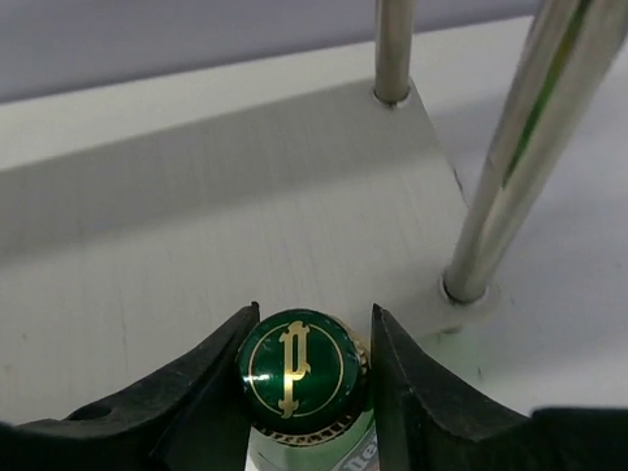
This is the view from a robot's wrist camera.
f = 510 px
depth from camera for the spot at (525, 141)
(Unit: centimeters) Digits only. 16.9
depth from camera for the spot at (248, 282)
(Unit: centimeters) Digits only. 32.4
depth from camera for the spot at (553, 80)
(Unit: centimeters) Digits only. 14.4
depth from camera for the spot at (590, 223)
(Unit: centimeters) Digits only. 38.7
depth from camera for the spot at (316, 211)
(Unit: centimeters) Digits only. 34.2
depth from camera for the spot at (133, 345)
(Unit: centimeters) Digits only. 31.3
